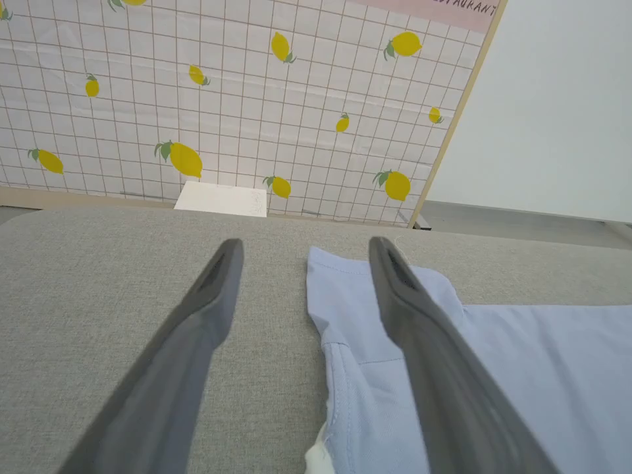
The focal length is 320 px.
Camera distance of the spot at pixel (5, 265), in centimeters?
About 24.9 cm from the camera.
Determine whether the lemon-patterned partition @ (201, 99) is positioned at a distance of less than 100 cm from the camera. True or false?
True
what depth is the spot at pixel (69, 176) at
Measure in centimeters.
Approximately 74.3 cm.
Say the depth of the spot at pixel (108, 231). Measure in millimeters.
Roughly 301 mm from the viewpoint.
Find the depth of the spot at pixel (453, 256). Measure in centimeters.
38.2 cm or so.
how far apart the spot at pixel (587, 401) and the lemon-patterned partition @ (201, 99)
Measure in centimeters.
Roughly 76.7 cm.
